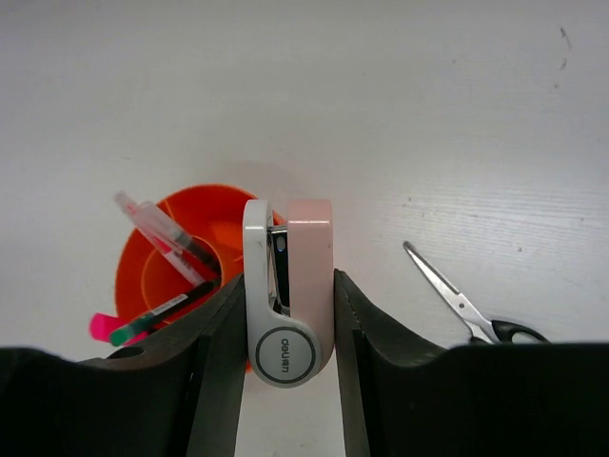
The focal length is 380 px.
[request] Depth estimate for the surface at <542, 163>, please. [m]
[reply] 0.331 m
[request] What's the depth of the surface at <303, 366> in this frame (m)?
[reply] 0.126 m
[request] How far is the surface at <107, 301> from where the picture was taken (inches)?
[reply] 15.9 in
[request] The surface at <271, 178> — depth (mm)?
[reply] 386 mm
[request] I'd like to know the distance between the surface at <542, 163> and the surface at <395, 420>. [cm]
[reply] 35.0 cm
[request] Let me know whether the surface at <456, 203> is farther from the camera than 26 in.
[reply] No
